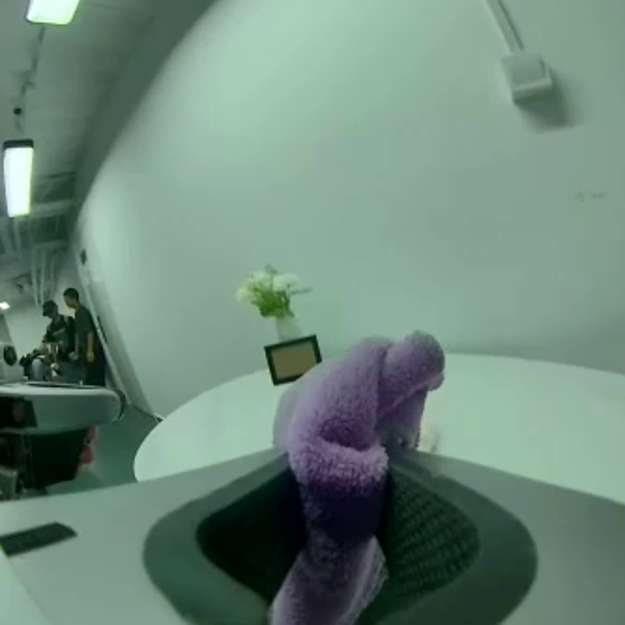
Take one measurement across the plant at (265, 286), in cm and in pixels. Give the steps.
Physical size ≈ 12.8 cm
Opposite edges: (250, 275), (289, 304)
Size in the image = √((289 − 250)² + (304 − 275)²) = 49 px
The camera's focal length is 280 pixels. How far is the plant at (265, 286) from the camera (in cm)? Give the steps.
Depth = focal length × physical size / size in the image = 280 × 12.8 / 49 = 73.1 cm
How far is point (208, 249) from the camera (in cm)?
106.6
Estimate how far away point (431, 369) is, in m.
0.103
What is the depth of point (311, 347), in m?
0.736
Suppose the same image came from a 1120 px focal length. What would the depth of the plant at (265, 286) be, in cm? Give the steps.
Depth = focal length × physical size / size in the image = 1120 × 12.8 / 49 = 292.6 cm
